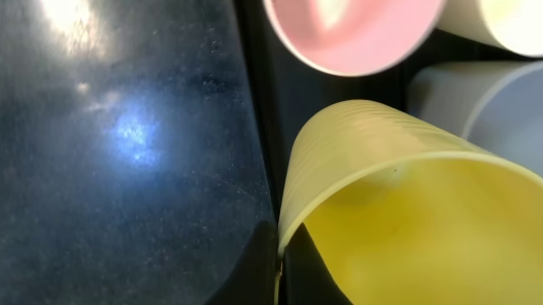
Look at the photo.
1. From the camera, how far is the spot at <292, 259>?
3.0 inches
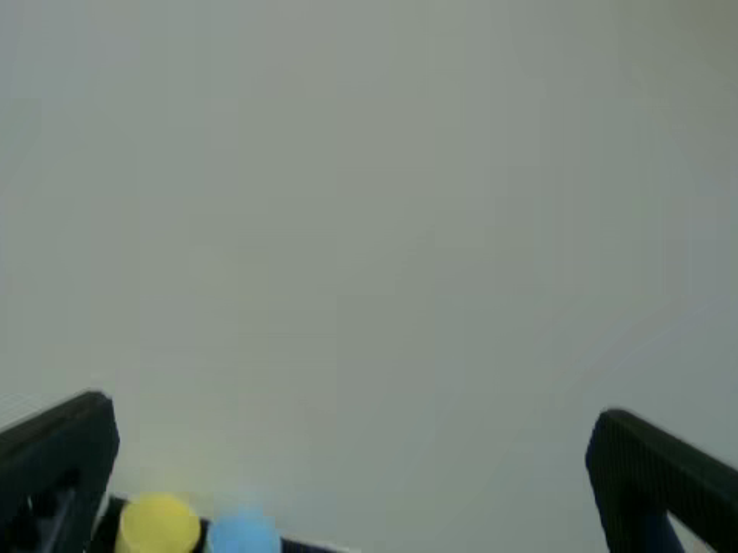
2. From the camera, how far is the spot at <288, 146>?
16.8 inches
